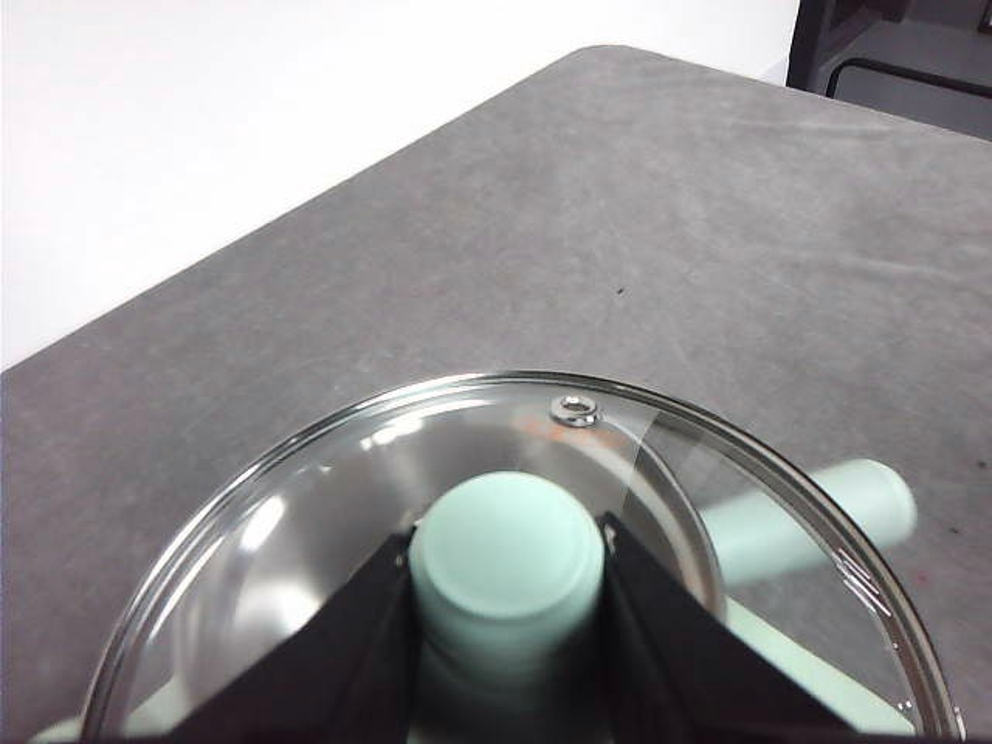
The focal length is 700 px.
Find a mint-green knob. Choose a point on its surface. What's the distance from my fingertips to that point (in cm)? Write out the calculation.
Where the fingertips would meet: at (513, 541), depth ≈ 12.3 cm
Mint-green knob: at (507, 549), depth ≈ 10.5 cm
Forward = object depth - fingertip depth = 10.5 - 12.3 = -1.8 cm
Right of the fingertips ≈ -0.1 cm
Down from the fingertips ≈ -0.3 cm
Straight-line distance = √(forward² + right² + down²) = √((-1.8)² + (-0.1)² + (-0.3)²) = 1.8 cm
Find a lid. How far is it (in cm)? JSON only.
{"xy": [738, 526], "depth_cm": 17.0}
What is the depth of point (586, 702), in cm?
11.0
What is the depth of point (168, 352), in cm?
48.9
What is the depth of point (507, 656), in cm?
10.1
